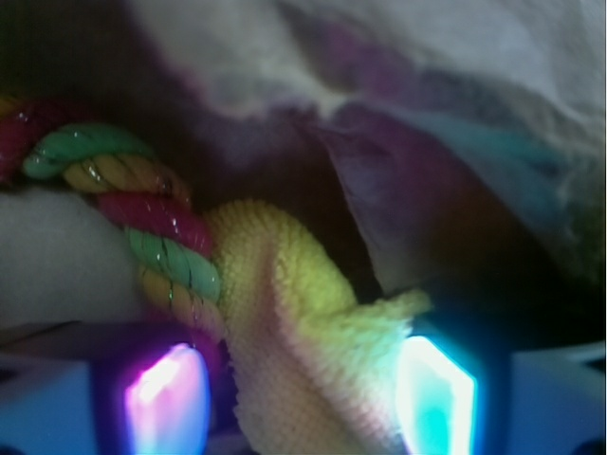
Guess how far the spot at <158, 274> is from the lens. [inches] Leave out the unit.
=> 2.7
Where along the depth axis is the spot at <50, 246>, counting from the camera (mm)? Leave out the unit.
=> 71
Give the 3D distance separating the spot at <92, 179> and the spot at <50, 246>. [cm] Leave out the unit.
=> 2.3
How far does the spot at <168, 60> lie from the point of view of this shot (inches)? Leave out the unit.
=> 2.6
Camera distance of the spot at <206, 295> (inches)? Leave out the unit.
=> 2.8
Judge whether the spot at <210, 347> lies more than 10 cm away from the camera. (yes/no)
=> no
